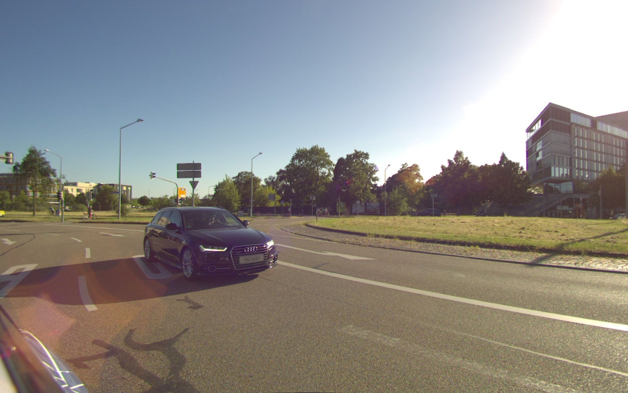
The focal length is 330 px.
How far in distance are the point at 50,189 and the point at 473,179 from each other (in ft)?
248

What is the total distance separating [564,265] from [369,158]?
71249mm

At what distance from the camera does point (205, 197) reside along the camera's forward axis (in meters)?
57.8

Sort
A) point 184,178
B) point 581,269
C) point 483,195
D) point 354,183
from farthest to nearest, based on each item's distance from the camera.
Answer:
point 354,183, point 483,195, point 184,178, point 581,269

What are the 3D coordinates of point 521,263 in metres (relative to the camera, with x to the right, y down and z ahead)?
(5.24, 1.63, 8.06)

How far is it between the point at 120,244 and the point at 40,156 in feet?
178

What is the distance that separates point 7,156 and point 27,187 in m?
35.0

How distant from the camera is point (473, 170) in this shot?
64.7 meters

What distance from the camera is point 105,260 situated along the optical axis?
9.19 meters

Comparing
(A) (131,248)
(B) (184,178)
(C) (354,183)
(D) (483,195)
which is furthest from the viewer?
(C) (354,183)

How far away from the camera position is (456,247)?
416 inches

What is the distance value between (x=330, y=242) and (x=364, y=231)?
351 centimetres

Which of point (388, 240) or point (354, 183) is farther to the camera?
point (354, 183)

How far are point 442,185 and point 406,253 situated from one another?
6087cm

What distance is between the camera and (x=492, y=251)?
960 cm

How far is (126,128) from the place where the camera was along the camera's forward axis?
1339 inches

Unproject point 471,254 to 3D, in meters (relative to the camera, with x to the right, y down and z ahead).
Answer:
(4.49, 1.60, 9.01)

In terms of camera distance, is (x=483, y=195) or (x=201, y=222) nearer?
(x=201, y=222)

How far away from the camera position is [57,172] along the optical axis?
55001 millimetres

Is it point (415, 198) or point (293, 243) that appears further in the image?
point (415, 198)

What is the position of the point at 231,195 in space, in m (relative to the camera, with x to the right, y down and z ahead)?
(-14.42, -0.09, 60.73)

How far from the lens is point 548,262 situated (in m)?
7.79

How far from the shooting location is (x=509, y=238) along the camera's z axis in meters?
11.4
